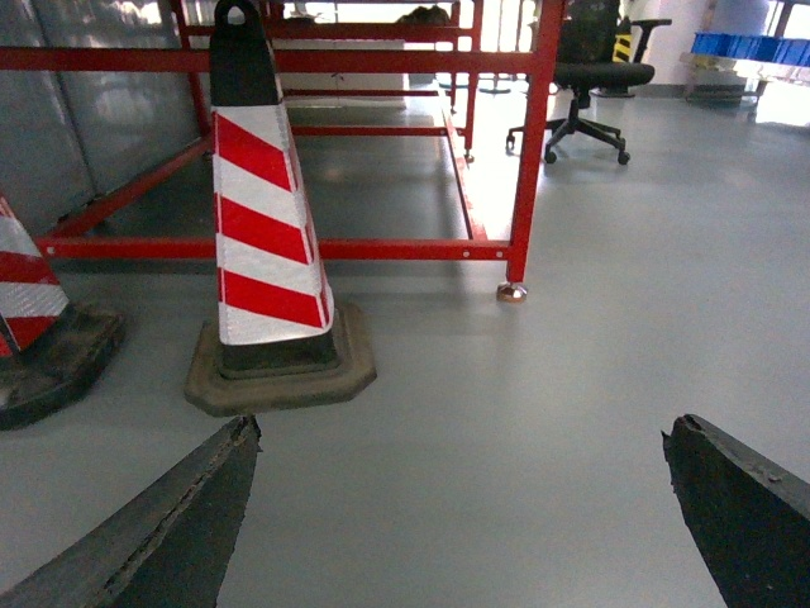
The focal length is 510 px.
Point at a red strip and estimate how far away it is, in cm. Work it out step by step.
Position in the image: (241, 146)
Endpoints: (244, 168), (260, 140)
Span in pixels = sqrt((260 - 244)**2 + (168 - 140)**2) = 32 px
Actual span ~ 5.4 cm
Depth = focal length * actual span / span in pixels = 510 * 5.4 / 32 = 86.1 cm
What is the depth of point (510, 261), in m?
1.263
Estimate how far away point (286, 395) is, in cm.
94.1
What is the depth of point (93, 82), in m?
1.683
